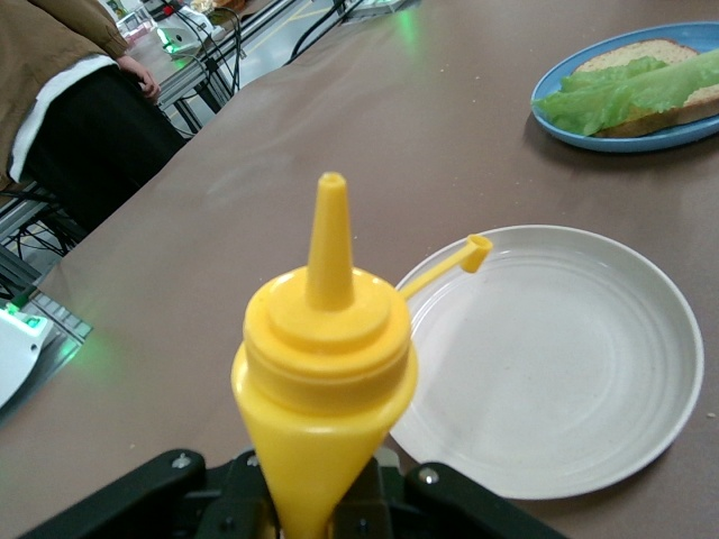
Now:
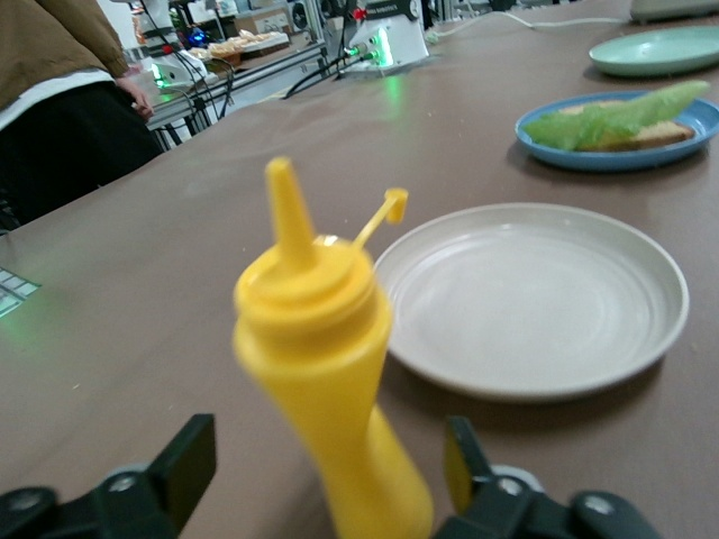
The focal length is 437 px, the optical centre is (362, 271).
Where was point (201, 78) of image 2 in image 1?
[207, 35]
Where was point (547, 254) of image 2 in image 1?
[560, 284]
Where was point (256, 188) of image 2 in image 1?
[270, 193]
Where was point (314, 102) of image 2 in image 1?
[321, 62]
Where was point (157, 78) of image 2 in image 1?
[165, 43]
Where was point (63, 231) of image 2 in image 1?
[104, 258]
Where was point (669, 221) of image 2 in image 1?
[703, 226]
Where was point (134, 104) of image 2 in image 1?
[142, 85]
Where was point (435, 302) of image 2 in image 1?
[442, 352]
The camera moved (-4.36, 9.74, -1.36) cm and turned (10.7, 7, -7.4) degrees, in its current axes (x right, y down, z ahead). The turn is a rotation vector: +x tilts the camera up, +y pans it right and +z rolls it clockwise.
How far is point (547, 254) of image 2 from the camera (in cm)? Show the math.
Same point in image 1: (560, 284)
Lens distortion: small
Without the rotation = (560, 284) rotated by (-10.7, -7, 7.4) degrees = (495, 386)
Parallax in y = 386 - 254 = 132 px
Pixels from centre = 386 - 271 = 115 px
Depth = (focal length * move down - pixels from centre * move ahead) / parallax = (437 * 9.74 - 115 * (-1.36)) / 132 = (4256.38 - (-156.4)) / 132 = 4412.78 / 132 = 33.4 cm
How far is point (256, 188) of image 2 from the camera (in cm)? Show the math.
Same point in image 1: (270, 193)
Lens distortion: small
Without the rotation = (270, 193) rotated by (-10.7, -7, 7.4) degrees = (221, 259)
Parallax in y = 259 - 188 = 71 px
Pixels from centre = 259 - 271 = -12 px
Depth = (focal length * move down - pixels from centre * move ahead) / parallax = (437 * 9.74 - (-12) * (-1.36)) / 71 = (4256.38 - 16.32) / 71 = 4240.06 / 71 = 59.7 cm
